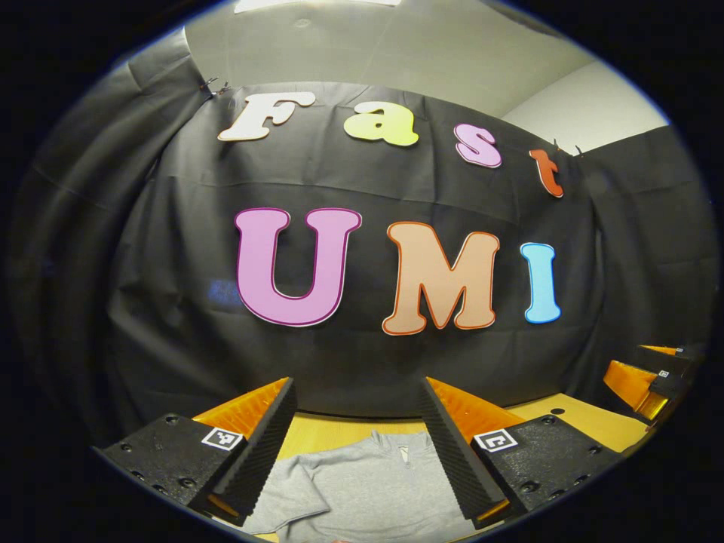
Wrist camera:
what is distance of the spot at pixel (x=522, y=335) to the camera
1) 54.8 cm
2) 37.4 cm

1) 54.8 cm

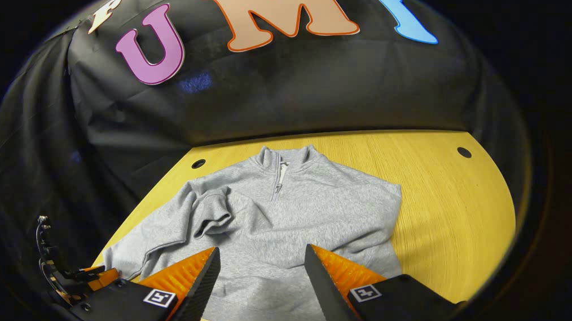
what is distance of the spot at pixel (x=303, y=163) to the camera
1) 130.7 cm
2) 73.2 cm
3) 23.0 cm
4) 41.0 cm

4) 41.0 cm

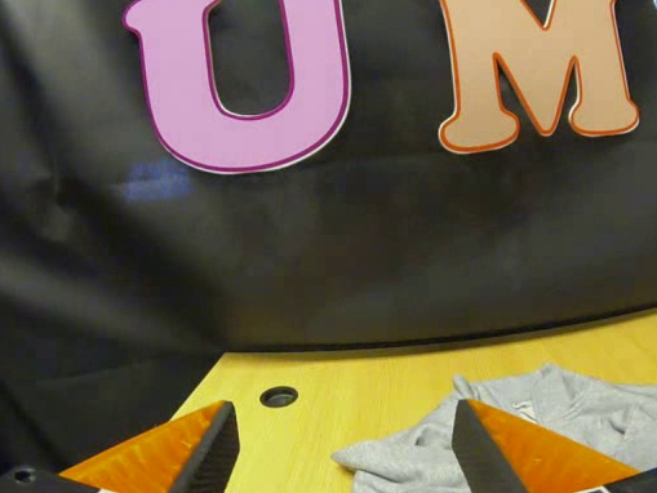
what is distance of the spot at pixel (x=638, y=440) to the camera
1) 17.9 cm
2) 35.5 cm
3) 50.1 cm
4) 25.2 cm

4) 25.2 cm

